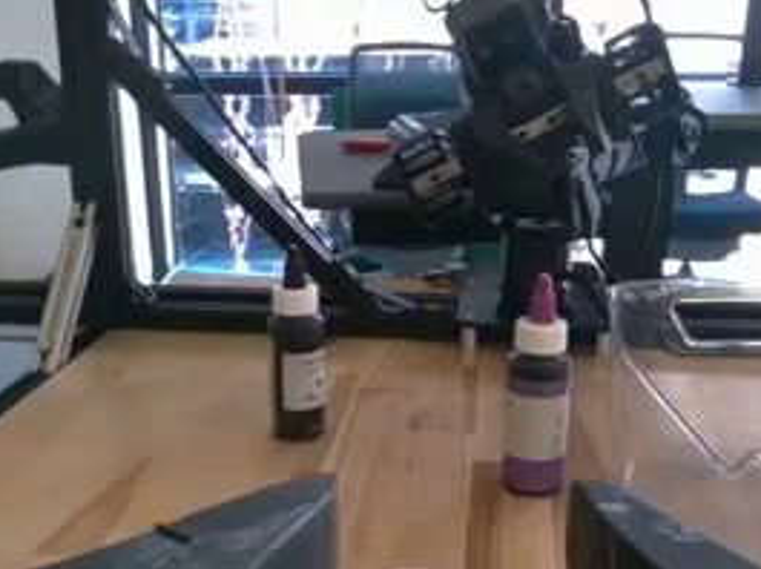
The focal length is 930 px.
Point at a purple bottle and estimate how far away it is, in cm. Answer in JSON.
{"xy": [541, 334], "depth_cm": 49.3}
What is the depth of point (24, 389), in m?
0.68
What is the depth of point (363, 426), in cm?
61.1
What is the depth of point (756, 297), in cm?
79.9
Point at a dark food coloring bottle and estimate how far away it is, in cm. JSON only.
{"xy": [297, 326], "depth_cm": 56.8}
